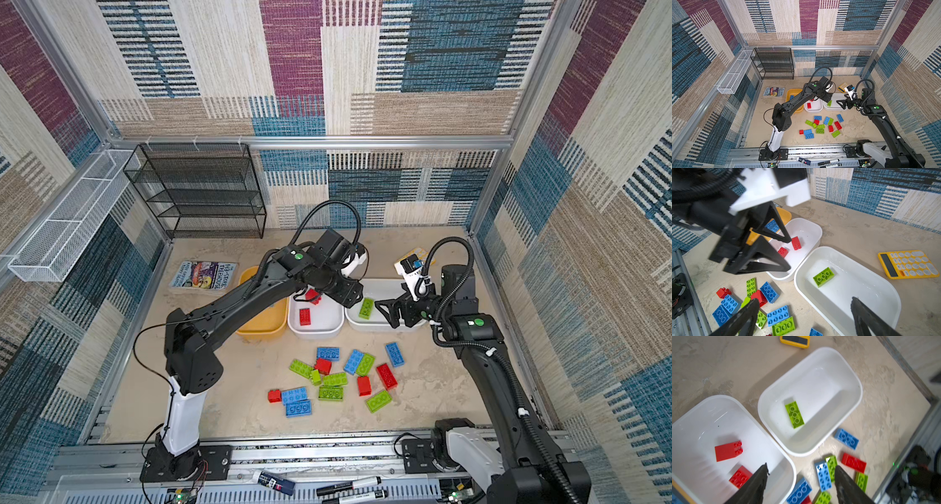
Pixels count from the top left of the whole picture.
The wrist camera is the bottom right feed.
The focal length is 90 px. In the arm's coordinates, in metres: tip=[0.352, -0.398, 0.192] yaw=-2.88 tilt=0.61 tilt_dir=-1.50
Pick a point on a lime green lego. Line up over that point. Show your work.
Lime green lego: pixel (794, 414)
Where the gripper would land: (793, 449)
Gap right in the picture ≈ 0.005 m
Gap up in the picture ≈ 0.078 m
Picture right, in the arm's axes = (cos(yaw), sin(yaw)) = (cos(-2.88), sin(-2.88)) = (-0.966, -0.259)
Picture up, in the arm's axes = (-sin(yaw), cos(yaw)) = (0.259, -0.966)
Move = gap right × picture right + gap up × picture up = 0.005 × (-0.966, -0.259) + 0.078 × (0.259, -0.966) = (0.015, -0.077) m
Target = tip + move = (0.352, -0.398) + (0.015, -0.077) = (0.367, -0.475) m
Length of the move = √(0.015² + (-0.077)²) = 0.078 m
Lined up already (within 0.02 m)? 0.078 ≥ 0.02, so no
